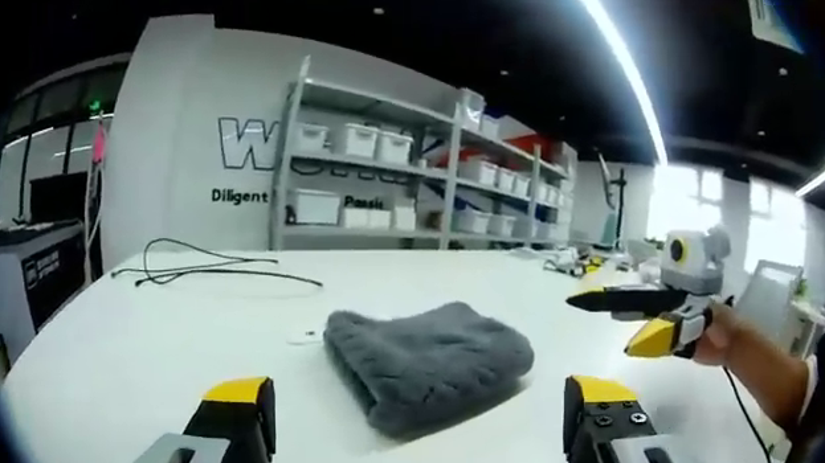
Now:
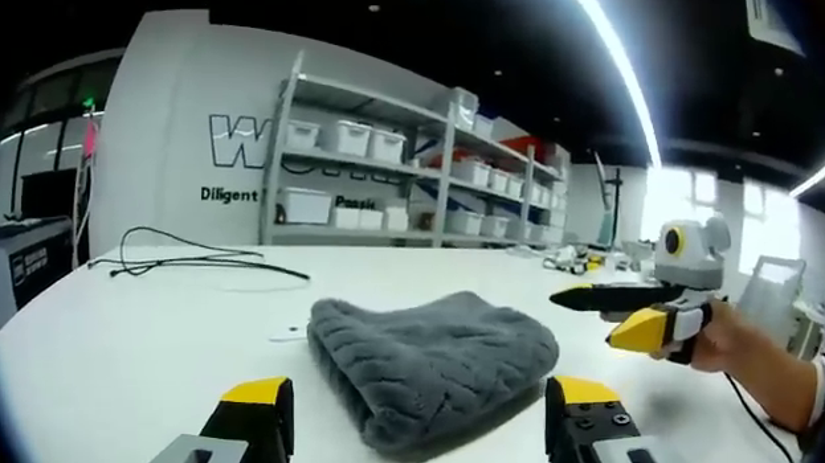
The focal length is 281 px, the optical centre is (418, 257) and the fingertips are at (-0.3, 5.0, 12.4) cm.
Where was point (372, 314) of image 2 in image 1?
[379, 322]
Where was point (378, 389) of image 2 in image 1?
[380, 383]
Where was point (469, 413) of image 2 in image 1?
[450, 403]
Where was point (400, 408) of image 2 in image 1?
[397, 397]
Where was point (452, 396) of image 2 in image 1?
[435, 390]
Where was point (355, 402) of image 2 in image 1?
[363, 393]
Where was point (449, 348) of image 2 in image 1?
[436, 353]
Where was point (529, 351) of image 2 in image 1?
[502, 356]
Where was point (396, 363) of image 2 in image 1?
[395, 364]
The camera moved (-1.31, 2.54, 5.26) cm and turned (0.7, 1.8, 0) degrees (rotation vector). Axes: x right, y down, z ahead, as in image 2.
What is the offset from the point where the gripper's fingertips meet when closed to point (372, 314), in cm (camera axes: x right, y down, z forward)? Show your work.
Same point in image 1: (379, 322)
Lens distortion: too large to triangulate
Depth ≈ 26.8 cm
Right of the camera ≈ -4.5 cm
Down from the camera ≈ 5.6 cm
From the fingertips = (right, down, depth) - fingertips = (-4.5, 5.6, 26.8) - (-0.3, 5.0, 12.4) = (-4.2, 0.6, 14.4) cm
Would the fingertips close on that exact spot? no
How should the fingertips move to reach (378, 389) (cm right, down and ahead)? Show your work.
Same point in image 1: (380, 383)
Lens distortion: small
Without the rotation = (380, 383) rotated by (-0.7, -1.8, 0) degrees = (371, 388)
Shift in x = 371 - 378 = -7 px, too small to triangulate
Depth ≈ 14.4 cm
Right of the camera ≈ -2.3 cm
Down from the camera ≈ 7.4 cm
From the fingertips = (right, down, depth) - fingertips = (-2.3, 7.4, 14.4) - (-0.3, 5.0, 12.4) = (-2.0, 2.4, 2.0) cm
Would the fingertips close on that exact spot? no
